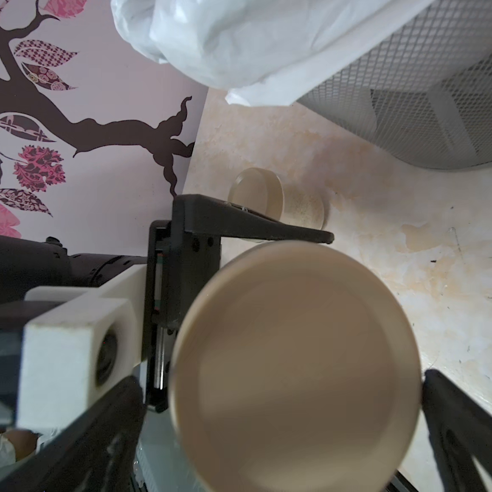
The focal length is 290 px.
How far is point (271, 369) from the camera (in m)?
0.089
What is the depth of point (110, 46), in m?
0.571
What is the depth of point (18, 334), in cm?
8.2
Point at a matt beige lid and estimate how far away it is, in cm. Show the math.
Location: (296, 378)
Edge pixels: (171, 366), (419, 366)
Apparent span = 419 - 171 = 248 px
True span: about 7.6 cm
Depth = focal length * true span / apparent span = 290 * 7.6 / 248 = 8.9 cm
